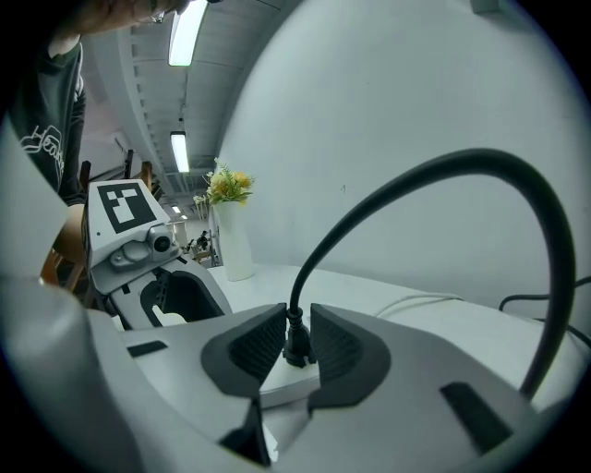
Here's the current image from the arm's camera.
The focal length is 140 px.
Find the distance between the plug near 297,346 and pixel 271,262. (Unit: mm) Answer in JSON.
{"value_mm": 661}
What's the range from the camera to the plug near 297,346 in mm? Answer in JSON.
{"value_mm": 106}
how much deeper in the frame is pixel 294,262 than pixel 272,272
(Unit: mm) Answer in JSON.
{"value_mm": 109}
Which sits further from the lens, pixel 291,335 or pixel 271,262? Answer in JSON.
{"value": "pixel 271,262"}
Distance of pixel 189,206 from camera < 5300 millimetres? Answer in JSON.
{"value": true}
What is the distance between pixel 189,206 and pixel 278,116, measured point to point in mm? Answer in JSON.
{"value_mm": 4734}
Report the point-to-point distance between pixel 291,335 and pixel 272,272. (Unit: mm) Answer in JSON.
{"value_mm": 353}
